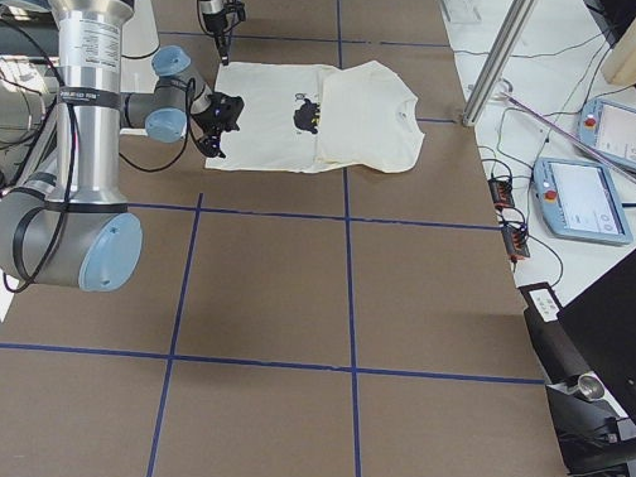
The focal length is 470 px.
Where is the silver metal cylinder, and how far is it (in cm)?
(589, 384), 105.8 cm
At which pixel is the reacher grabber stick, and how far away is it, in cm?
(502, 95), 166.4 cm
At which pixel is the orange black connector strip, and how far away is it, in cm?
(514, 231), 128.8 cm
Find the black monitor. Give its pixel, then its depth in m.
(616, 321), 0.864 m
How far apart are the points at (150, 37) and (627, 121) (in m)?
1.595
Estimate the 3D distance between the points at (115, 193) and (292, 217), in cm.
63.3
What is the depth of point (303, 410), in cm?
95.7
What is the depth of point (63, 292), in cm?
110.9
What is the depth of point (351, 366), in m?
1.008
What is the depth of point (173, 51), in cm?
96.1
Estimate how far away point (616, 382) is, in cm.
91.2
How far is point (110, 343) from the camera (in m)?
1.038
